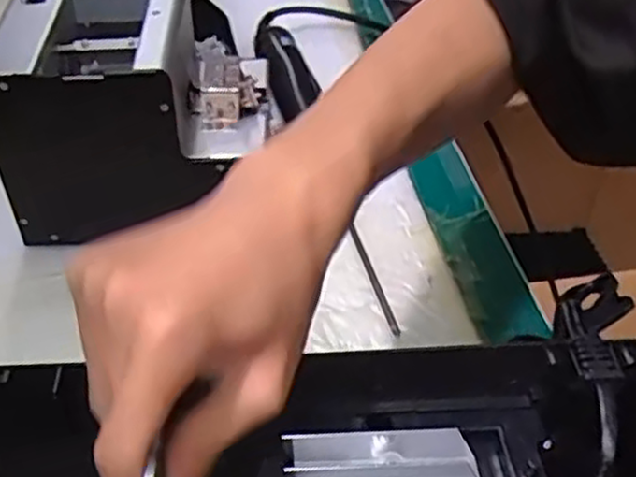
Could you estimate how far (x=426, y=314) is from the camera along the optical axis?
0.484m

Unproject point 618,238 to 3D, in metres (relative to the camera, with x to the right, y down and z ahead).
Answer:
(0.531, 0.003, 1.422)

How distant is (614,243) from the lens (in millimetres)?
1427

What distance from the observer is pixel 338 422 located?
12.18 inches

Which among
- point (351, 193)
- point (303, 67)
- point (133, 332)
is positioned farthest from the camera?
point (303, 67)

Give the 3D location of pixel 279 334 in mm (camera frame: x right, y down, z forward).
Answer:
(-13, 31, 238)

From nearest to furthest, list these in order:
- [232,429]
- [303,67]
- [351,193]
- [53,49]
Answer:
[232,429] < [351,193] < [53,49] < [303,67]

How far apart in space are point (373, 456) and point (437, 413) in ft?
0.122

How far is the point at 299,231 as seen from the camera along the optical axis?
25.7 cm

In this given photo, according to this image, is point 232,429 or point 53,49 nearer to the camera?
point 232,429

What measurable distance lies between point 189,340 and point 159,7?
1.085 ft

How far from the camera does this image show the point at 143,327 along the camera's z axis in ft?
0.690

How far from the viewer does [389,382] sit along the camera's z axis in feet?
0.997

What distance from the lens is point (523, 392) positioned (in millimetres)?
314

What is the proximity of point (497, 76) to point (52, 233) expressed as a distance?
0.317 meters

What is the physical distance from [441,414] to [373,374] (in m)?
0.036

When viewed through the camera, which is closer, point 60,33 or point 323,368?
point 323,368

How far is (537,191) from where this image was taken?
138.1 cm

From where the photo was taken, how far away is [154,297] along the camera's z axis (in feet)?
0.700

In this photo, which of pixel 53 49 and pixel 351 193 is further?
pixel 53 49

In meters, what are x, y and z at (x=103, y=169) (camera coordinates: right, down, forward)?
(-0.145, -0.047, 0.488)

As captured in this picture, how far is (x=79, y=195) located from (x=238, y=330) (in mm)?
320

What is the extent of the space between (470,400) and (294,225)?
115 mm
